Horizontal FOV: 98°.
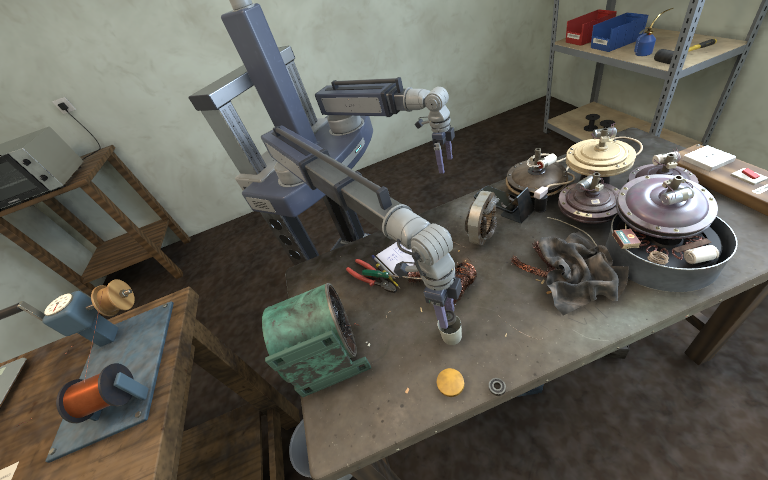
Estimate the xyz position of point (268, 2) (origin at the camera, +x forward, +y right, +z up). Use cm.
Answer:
(213.1, -73.7, 151.5)

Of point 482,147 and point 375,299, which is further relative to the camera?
point 482,147

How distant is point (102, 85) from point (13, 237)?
1071 millimetres

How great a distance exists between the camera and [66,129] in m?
2.208

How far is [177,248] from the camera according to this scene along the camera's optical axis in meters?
2.845

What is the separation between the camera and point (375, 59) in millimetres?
2526

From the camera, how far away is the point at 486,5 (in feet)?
8.317

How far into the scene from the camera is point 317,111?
262.5cm

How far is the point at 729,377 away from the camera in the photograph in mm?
1258

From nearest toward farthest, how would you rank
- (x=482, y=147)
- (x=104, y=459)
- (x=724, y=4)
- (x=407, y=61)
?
(x=104, y=459) < (x=724, y=4) < (x=407, y=61) < (x=482, y=147)

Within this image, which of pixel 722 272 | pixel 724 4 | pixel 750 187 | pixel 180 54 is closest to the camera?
pixel 722 272

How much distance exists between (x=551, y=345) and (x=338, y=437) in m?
0.519

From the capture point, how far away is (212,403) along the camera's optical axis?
1714 millimetres

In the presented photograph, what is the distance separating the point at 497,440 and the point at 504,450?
0.039 meters

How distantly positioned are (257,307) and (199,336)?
43.99 inches

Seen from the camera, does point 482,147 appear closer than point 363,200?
No

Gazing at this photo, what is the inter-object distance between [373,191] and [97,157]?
2424 millimetres

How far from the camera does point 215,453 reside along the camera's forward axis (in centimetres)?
128.1

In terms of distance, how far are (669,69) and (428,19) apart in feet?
5.160

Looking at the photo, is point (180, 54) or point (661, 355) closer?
point (661, 355)

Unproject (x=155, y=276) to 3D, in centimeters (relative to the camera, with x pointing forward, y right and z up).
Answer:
(263.3, -180.1, -28.8)

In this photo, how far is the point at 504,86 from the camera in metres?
2.985

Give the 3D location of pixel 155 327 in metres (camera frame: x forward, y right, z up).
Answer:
(0.916, -0.627, -0.240)
